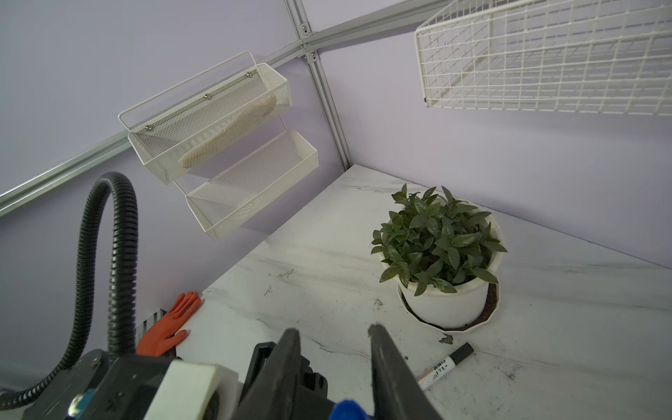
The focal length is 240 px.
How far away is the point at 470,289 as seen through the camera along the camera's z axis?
0.276 meters

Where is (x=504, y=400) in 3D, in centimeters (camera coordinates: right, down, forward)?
(22.3, 23.8, 30.3)

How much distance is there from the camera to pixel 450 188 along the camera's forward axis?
0.575m

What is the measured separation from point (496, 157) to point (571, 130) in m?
0.114

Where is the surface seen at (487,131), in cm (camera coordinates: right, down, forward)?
(28.5, -12.5, 43.3)

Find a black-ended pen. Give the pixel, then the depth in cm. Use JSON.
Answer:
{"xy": [445, 366], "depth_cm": 33.9}

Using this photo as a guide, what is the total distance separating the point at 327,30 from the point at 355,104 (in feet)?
0.604

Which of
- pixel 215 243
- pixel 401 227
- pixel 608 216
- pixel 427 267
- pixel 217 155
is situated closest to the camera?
pixel 427 267

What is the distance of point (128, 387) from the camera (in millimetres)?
87

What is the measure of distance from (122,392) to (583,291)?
53.0cm

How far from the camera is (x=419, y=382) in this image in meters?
0.337

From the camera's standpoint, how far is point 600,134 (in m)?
0.316

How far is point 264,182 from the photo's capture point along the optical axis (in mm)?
668

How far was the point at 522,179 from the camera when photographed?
0.429 metres

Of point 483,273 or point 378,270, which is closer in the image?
point 483,273

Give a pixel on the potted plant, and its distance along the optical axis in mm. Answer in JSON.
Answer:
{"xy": [440, 254], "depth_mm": 282}

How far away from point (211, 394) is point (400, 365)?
0.074 m

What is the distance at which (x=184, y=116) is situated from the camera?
0.546 meters

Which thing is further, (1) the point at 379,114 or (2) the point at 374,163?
(2) the point at 374,163
